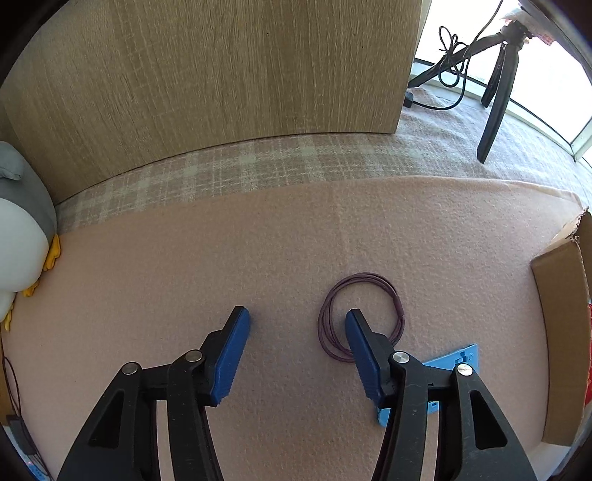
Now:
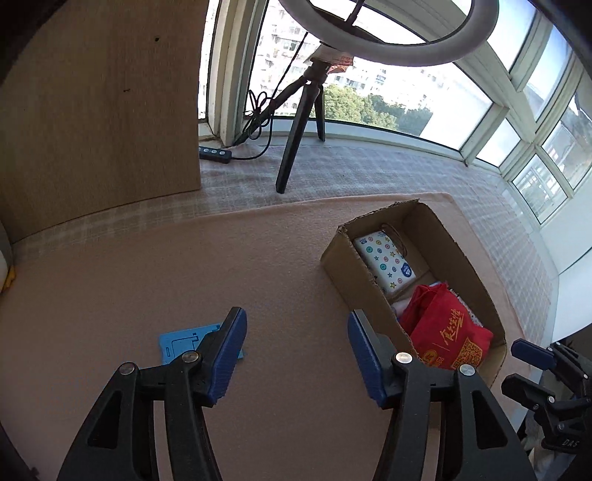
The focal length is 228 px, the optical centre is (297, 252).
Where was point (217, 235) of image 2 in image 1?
[441, 208]
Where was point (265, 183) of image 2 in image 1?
[463, 145]
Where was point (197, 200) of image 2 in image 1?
[395, 149]
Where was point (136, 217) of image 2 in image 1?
[299, 160]
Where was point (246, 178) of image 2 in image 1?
[441, 133]
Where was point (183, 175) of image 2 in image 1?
[379, 108]
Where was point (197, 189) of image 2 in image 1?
[389, 133]
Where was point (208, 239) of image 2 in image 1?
[433, 214]
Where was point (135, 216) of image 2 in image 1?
[297, 157]
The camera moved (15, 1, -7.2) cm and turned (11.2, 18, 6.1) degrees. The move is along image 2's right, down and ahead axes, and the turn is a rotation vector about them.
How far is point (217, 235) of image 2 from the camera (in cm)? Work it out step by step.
In image 1: (441, 208)
Lens distortion: too large to triangulate
Depth ~ 25.3 cm
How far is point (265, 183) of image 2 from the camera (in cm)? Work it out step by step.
In image 1: (463, 145)
Lens distortion: too large to triangulate
Depth ~ 31.9 cm
